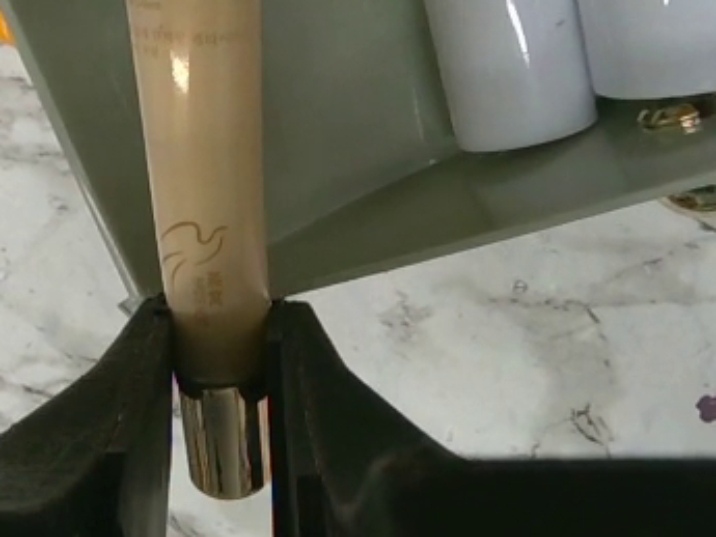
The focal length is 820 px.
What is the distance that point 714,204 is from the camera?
6.19 inches

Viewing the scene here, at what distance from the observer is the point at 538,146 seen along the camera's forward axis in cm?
17.6

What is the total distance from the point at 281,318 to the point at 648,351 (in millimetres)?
140

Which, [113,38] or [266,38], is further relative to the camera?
[266,38]

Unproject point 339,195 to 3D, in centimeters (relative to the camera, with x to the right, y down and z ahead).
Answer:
(-0.5, -1.7, 19.4)

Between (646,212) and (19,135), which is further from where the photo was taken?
(19,135)

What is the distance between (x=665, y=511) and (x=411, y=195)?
0.15 meters

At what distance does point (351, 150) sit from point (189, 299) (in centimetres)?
7.8

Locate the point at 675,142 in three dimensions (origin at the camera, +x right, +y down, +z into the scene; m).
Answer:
(0.055, -0.022, 0.147)

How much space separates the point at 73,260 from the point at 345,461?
22.8cm

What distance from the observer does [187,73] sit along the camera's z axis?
11.2cm

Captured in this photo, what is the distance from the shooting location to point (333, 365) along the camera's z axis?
11.0 cm

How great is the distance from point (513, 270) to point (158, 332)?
0.451 ft

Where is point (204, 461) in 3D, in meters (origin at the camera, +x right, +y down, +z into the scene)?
(-0.026, 0.032, 0.138)

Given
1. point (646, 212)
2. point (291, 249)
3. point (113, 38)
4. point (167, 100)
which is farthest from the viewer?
point (646, 212)

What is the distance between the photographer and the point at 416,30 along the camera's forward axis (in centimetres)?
18.8

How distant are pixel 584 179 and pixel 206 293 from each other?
7.0 cm

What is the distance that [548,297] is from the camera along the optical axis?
239 mm

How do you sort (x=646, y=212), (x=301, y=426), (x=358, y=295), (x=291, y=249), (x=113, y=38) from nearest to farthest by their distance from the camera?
(x=301, y=426)
(x=113, y=38)
(x=291, y=249)
(x=646, y=212)
(x=358, y=295)

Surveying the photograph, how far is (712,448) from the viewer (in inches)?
9.55

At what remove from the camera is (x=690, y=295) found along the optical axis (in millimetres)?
227

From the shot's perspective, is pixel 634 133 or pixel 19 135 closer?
pixel 634 133

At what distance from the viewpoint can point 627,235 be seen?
22.6cm
